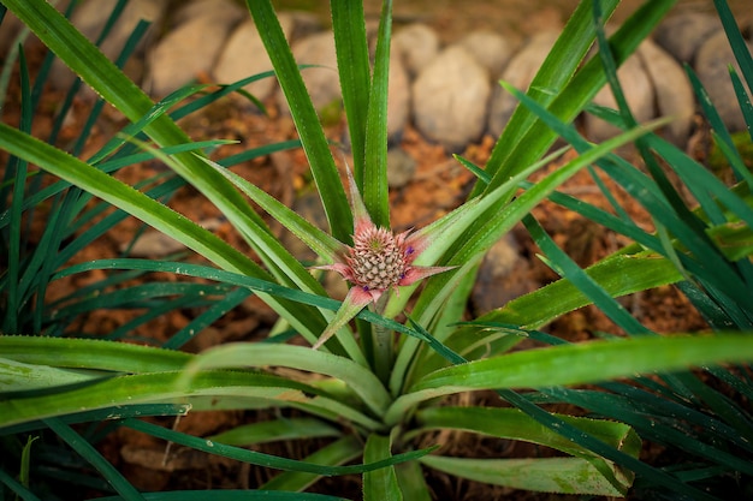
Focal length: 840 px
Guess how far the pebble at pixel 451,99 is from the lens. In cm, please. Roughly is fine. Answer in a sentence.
The estimated depth of the pebble at pixel 451,99 from the camera is 124 cm.

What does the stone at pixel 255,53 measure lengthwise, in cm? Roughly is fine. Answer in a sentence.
A ruler laid along the stone at pixel 255,53 would read about 18 cm.

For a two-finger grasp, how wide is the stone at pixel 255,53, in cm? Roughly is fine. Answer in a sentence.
The real width of the stone at pixel 255,53 is roughly 11 cm.

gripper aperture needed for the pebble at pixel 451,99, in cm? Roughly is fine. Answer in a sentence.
The span of the pebble at pixel 451,99 from edge to edge is 11 cm.

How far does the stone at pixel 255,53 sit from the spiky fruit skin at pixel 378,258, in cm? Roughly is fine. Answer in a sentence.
Going straight from the spiky fruit skin at pixel 378,258 to the stone at pixel 255,53 covers 69 cm.

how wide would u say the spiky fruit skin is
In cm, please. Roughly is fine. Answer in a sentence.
From the image, the width of the spiky fruit skin is estimated at 5 cm.

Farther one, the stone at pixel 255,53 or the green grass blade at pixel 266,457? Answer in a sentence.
Of the two, the stone at pixel 255,53 and the green grass blade at pixel 266,457, the farther is the stone.

